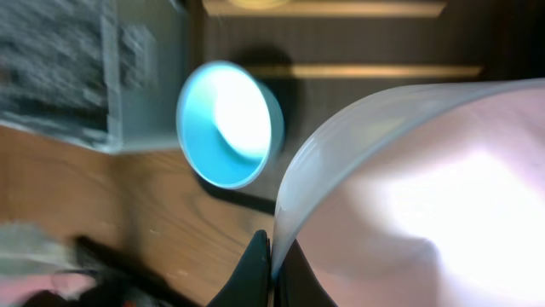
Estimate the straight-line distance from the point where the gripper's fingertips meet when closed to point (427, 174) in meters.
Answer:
0.080

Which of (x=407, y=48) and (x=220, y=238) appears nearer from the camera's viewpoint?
(x=407, y=48)

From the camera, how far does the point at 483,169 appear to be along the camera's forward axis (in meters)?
0.112

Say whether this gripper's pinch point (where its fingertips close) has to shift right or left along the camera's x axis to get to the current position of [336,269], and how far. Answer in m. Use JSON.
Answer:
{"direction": "right", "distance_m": 0.032}

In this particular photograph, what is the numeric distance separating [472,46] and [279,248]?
0.701 feet

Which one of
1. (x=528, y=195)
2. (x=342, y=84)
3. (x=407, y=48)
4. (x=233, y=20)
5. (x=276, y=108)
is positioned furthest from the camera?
(x=233, y=20)

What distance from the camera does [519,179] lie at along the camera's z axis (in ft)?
0.345

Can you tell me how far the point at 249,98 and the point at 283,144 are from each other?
0.062 m

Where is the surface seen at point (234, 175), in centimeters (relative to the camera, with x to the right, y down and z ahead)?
(-3.9, 2.5, 30.6)

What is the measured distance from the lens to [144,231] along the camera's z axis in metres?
0.458

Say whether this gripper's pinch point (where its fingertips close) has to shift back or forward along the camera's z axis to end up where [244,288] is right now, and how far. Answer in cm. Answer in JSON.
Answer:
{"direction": "back", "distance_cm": 3.2}

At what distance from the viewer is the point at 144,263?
469 mm

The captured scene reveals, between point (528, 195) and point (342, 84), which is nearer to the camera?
point (528, 195)

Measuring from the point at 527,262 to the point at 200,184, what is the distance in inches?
12.85

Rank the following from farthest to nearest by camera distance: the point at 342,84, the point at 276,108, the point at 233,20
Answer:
1. the point at 233,20
2. the point at 276,108
3. the point at 342,84

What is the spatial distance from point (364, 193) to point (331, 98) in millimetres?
143

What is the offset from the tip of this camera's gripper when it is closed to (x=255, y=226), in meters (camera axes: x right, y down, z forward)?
(-0.016, 0.053, 0.232)

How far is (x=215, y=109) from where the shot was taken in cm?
32.0

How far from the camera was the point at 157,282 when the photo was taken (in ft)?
1.485

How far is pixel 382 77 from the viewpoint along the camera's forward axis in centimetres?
23.3

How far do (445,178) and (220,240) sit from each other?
0.978ft

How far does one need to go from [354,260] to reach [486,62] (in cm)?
17.3

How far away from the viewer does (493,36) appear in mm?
191

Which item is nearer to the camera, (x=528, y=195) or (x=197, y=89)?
(x=528, y=195)

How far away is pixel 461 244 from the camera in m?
0.125

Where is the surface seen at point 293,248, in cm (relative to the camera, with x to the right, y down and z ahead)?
(0.7, 2.8, 8.0)

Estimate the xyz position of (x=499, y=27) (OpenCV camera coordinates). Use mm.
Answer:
(158, -86, 189)
